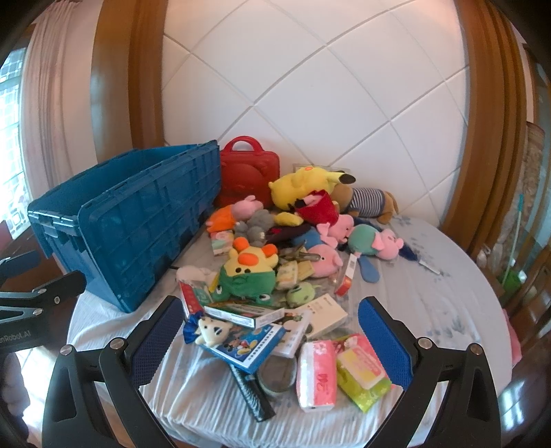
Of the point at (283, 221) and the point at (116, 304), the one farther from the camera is the point at (283, 221).
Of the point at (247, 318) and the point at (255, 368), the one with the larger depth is the point at (247, 318).
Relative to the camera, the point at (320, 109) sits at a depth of 74.4 centimetres.
